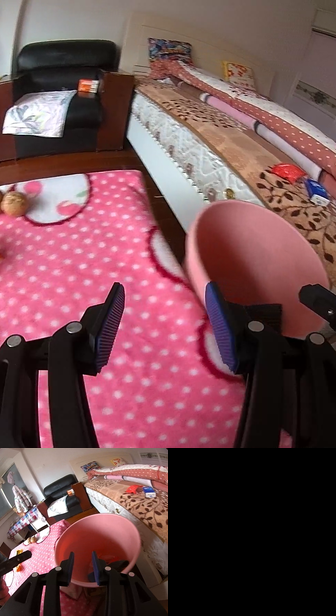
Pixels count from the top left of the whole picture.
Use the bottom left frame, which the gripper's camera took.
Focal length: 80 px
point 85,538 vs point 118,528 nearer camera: point 118,528
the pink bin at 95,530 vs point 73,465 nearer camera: the pink bin at 95,530
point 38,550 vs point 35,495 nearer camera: point 38,550
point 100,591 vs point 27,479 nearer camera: point 100,591
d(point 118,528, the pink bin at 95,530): 85 millimeters
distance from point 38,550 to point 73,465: 1881 millimeters
